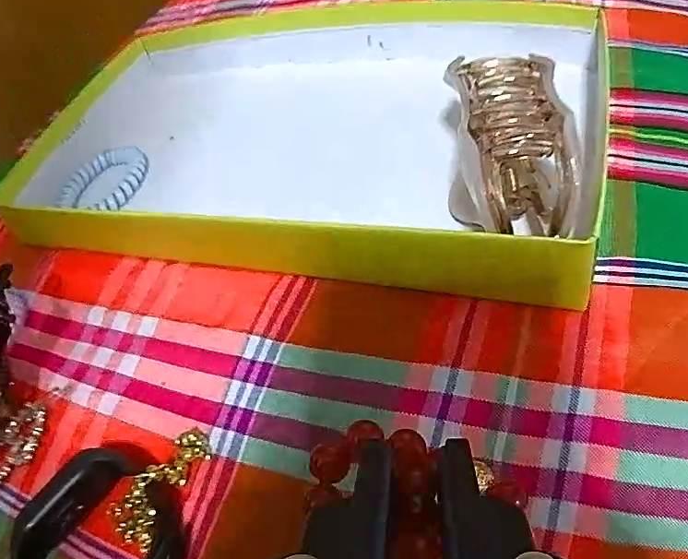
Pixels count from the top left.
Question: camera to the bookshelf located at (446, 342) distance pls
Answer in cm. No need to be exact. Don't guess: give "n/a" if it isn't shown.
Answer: n/a

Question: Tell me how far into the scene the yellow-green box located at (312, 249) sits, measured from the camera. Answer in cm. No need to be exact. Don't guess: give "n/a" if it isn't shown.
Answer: 19

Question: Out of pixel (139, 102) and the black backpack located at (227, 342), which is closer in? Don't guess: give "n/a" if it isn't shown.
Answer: n/a

